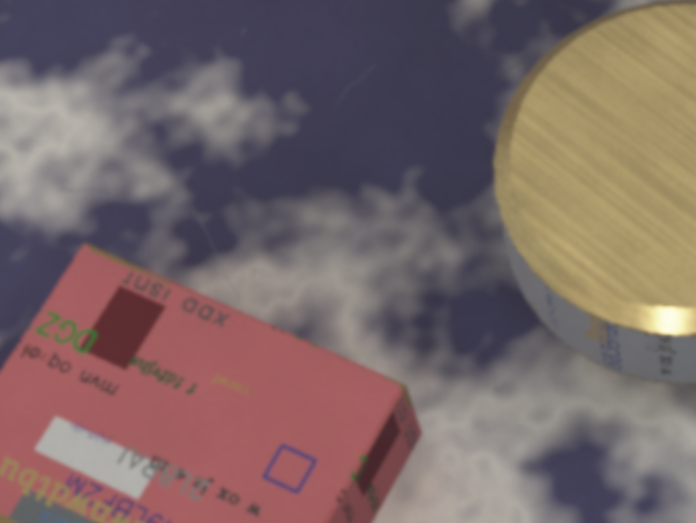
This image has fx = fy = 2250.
how far away is the box near <166, 480> from the camera in this shot

19.0 in

Estimate the distance that separates the can near <686, 191> and point <616, 368>.

1.7 in

How far away from the viewer does the can near <686, 191> sit?

19.2 in

distance camera point <633, 170>

19.3 in

How far apart, point to point, are the box near <166, 480> and point <633, 170>?

4.8 in

